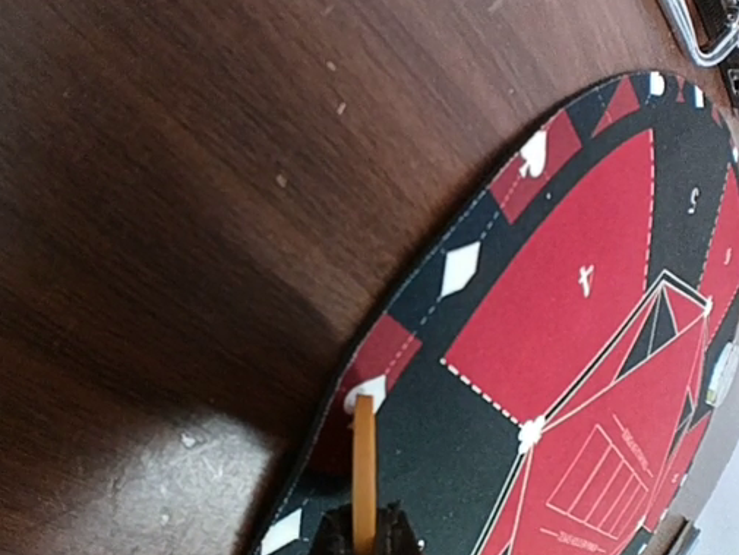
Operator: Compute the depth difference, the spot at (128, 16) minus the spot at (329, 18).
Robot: Roughly -2.2 centimeters.
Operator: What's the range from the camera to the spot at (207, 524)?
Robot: Roughly 10.7 centimeters.
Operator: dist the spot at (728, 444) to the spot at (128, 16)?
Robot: Roughly 84.8 centimeters.
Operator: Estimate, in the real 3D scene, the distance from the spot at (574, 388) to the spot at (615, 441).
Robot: Roughly 8.3 centimeters.
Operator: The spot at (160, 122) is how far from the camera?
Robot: Roughly 8.0 centimeters.
